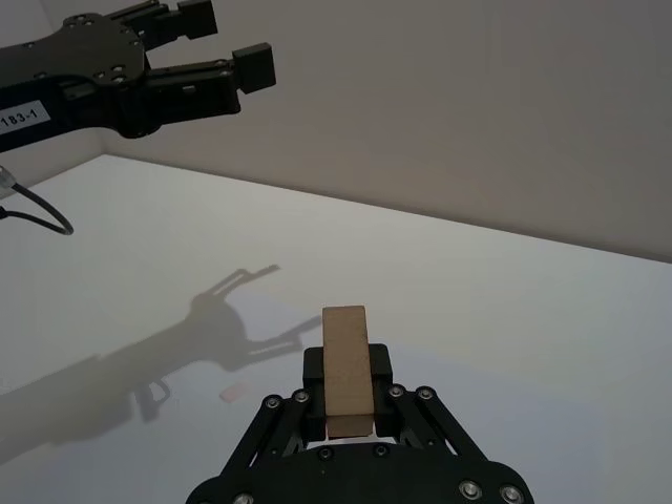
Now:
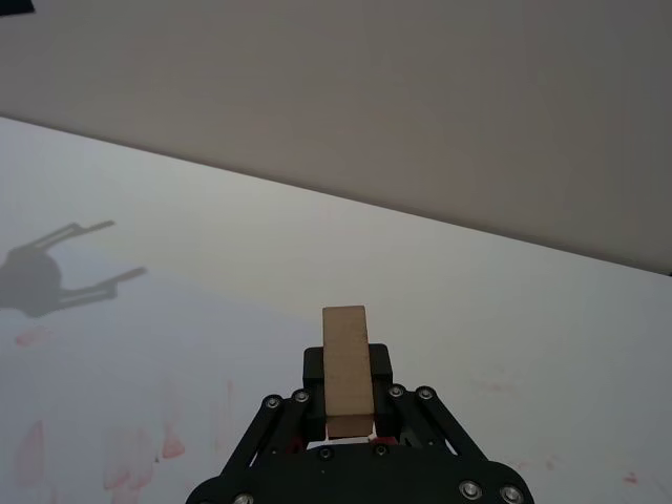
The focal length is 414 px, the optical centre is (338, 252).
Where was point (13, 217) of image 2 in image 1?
[186, 264]
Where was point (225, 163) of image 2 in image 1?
[370, 197]
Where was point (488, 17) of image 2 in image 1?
out of view
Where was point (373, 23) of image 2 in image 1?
[559, 44]
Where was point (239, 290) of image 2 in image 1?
[426, 341]
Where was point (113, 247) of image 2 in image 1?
[285, 293]
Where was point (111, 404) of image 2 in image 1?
hidden
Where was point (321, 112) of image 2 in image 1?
[486, 142]
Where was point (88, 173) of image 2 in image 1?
[241, 215]
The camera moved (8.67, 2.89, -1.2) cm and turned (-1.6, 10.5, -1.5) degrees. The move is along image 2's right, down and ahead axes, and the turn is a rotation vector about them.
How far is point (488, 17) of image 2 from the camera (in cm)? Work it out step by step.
Match in image 1: out of view, so can't triangulate
Estimated depth ≈ 32.2 cm
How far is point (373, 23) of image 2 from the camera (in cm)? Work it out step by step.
Match in image 1: (559, 44)
Lens distortion: small
With the camera's turn undone = (559, 44) rotated by (1.6, -10.5, 1.5) degrees = (477, 50)
Shift in x = 477 - 373 = 104 px
Pixels from centre = 477 - 338 = 139 px
Depth = (focal length * move right - pixels from centre * move ahead) / shift = (414 * 8.67 - 139 * (-1.2)) / 104 = (3589.38 - (-166.8)) / 104 = 3756.18 / 104 = 36.1 cm
